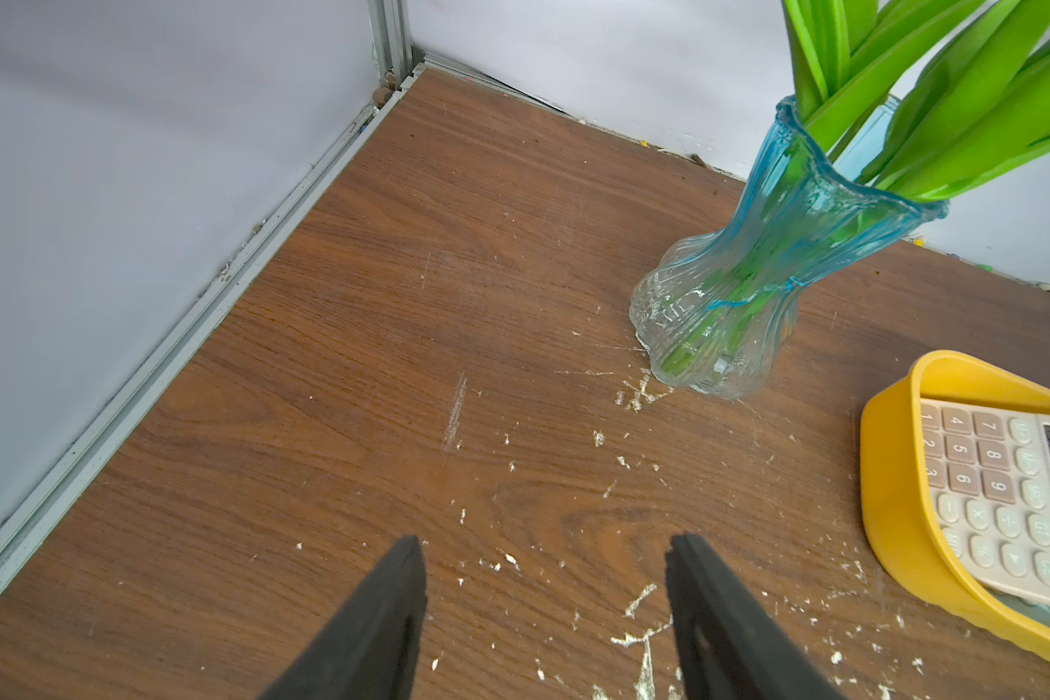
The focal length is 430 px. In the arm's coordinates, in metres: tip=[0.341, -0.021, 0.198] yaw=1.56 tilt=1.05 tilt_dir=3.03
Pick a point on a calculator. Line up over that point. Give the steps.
Calculator: pixel (1036, 483)
Where the gripper would land: (486, 587)
Gap right in the image ≈ 0.348 m
Gap up in the image ≈ 0.052 m
Image right, in the arm's axes = (cos(yaw), sin(yaw)) = (cos(1.56), sin(1.56)) = (0.011, 1.000)
Image up, in the arm's axes = (-sin(yaw), cos(yaw)) = (-1.000, 0.011)
Move = gap right × image right + gap up × image up = 0.348 × (0.011, 1.000) + 0.052 × (-1.000, 0.011) = (-0.048, 0.349) m
Target = tip + move = (0.341, -0.021) + (-0.048, 0.349) = (0.293, 0.328) m
Distance to move = √((-0.048)² + 0.349²) = 0.352 m
Lined up already (within 0.02 m)? 0.352 ≥ 0.02, so no
